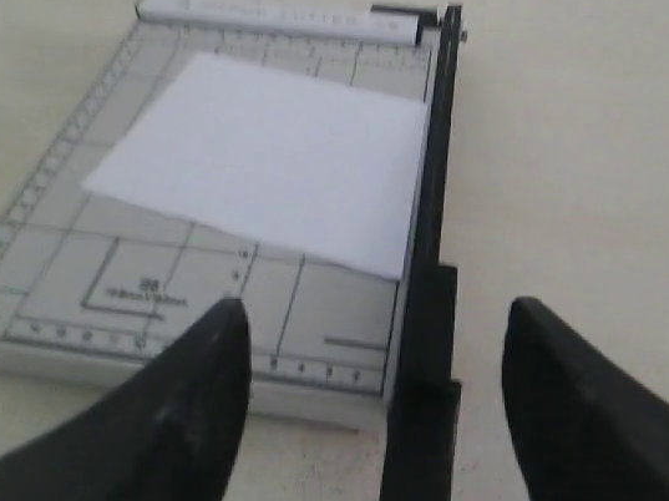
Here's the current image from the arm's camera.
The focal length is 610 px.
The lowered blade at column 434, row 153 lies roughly 0.165 meters from the fingertips.
